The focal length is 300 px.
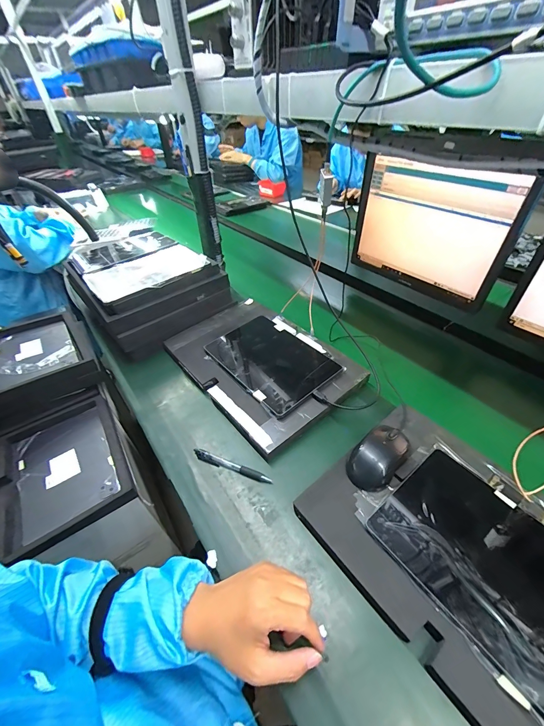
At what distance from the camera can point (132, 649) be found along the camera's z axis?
1.025 feet

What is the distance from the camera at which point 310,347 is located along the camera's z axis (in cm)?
62.1

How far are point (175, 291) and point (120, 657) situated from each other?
59.4 cm

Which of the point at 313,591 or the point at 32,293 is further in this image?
the point at 32,293

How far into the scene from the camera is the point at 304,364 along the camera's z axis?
1.961 ft

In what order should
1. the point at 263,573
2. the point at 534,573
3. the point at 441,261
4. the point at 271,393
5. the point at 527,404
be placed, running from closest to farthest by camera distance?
the point at 263,573 < the point at 271,393 < the point at 534,573 < the point at 527,404 < the point at 441,261

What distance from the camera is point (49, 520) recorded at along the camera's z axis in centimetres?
51.8

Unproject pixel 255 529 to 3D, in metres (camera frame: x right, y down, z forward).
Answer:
(-0.023, 0.231, 0.411)

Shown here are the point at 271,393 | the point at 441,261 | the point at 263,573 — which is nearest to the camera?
the point at 263,573

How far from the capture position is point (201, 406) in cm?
57.6

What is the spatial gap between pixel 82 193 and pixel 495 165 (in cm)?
163.1

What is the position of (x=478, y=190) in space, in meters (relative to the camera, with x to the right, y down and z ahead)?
(0.408, -0.341, 0.588)

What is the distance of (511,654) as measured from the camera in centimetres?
29.0

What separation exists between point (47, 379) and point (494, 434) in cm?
97.0

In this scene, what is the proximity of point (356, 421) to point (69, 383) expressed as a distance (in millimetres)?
634

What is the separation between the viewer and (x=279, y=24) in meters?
0.429

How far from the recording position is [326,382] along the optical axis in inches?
21.79

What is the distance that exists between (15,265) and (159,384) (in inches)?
27.38

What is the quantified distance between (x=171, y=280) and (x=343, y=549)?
597 millimetres

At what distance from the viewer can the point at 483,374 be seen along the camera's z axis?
74.0 cm

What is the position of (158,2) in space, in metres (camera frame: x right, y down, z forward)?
(-0.201, -0.639, 0.526)

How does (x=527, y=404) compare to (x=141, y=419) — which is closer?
(x=141, y=419)

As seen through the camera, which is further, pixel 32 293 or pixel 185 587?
pixel 32 293
